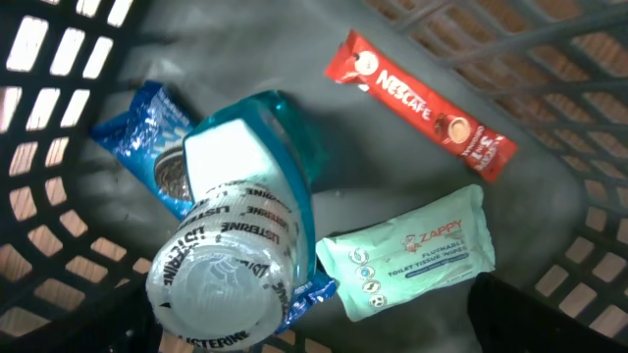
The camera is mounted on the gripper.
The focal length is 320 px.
sensor-to-point at x=52, y=275 distance (inches)	7
distance camera to the point at x=569, y=252 (inches)	10
nearer of the point at x=162, y=312 and the point at x=327, y=64	point at x=162, y=312
measured depth of the point at x=401, y=47 (inches)	8
camera-to-point at x=349, y=226 distance (inches)	10
depth to the point at x=90, y=180 (inches)	9
